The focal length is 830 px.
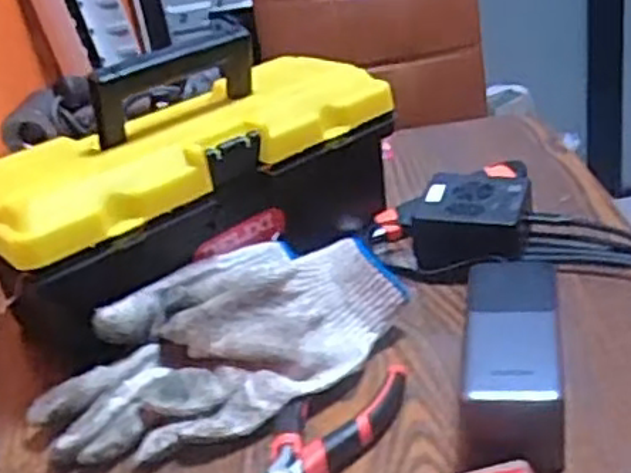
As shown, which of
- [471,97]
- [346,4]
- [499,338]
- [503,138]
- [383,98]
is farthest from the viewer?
[471,97]

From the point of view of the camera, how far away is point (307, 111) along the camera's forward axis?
0.597 metres

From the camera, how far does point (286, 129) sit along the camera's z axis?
57.6cm

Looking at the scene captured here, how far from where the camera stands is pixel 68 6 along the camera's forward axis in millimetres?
1435

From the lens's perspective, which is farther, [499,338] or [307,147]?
[307,147]

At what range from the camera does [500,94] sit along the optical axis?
1818mm

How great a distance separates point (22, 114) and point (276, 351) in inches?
28.69

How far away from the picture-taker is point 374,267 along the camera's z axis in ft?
1.750

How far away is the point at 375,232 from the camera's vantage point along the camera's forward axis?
25.84 inches

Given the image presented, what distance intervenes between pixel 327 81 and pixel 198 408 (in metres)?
0.273

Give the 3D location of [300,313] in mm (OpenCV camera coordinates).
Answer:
(-8, 48, 528)

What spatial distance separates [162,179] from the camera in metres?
0.531

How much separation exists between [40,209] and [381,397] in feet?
0.744

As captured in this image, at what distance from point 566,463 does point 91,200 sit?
0.308 meters

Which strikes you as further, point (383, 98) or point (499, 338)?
point (383, 98)

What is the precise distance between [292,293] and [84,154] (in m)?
0.165

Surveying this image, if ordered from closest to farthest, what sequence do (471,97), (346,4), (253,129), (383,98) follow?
(253,129)
(383,98)
(346,4)
(471,97)

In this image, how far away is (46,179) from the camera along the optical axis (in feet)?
1.720

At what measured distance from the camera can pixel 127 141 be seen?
0.561 m

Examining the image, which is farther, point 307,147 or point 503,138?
point 503,138

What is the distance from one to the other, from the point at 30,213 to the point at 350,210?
0.916ft

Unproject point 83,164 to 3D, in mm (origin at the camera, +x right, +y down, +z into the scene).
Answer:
(-147, -47, 541)

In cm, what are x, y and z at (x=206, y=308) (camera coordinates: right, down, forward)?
(-6.4, 4.3, 50.9)
